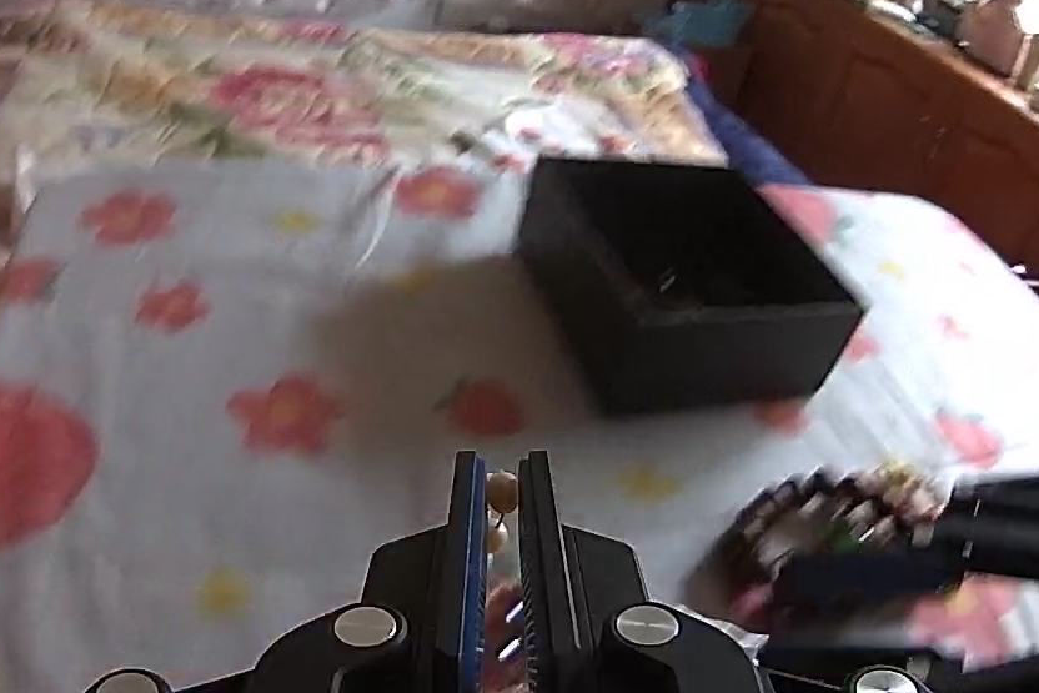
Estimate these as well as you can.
Input: Nearer to camera: the strawberry-print bedspread at x=237, y=372, or the black box at x=716, y=271?
Output: the strawberry-print bedspread
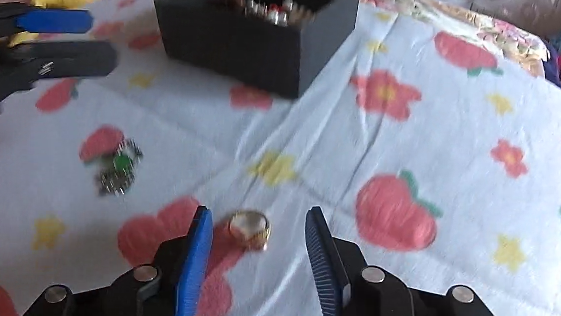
Input: Nearer to camera: the jewelry at x=250, y=227, or the box at x=270, y=56?
Output: the jewelry
